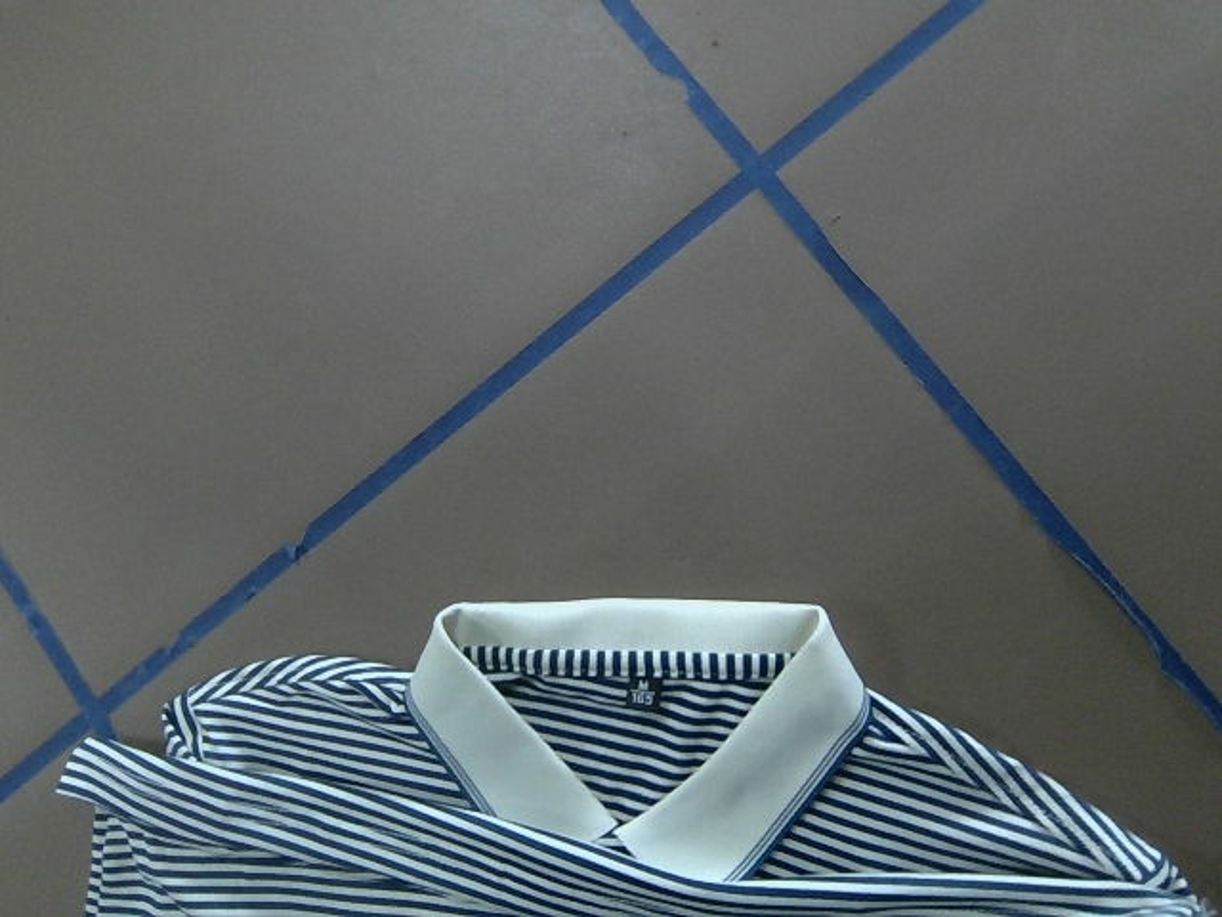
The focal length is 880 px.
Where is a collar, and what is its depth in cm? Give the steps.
Pixel: (715, 826)
Opposite edges: (427, 731), (848, 744)
Size in pixels = √((848 - 427)² + (744 - 731)²) = 421 px
True size ≈ 16.3 cm
Distance = focal length × true size / size in pixels = 880 × 16.3 / 421 = 34.1 cm
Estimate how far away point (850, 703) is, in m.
0.331
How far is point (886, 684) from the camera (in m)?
0.358
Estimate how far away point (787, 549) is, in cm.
36.8
